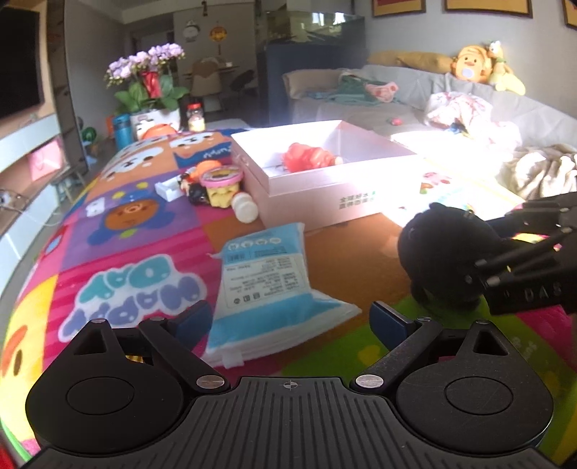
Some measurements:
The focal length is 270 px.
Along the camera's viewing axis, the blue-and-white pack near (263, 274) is 17.4 centimetres out.
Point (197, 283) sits 22.9 centimetres from the camera.
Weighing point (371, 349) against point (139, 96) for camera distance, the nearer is point (371, 349).
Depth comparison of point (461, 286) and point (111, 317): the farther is point (111, 317).
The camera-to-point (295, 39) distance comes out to 196.9 centimetres.
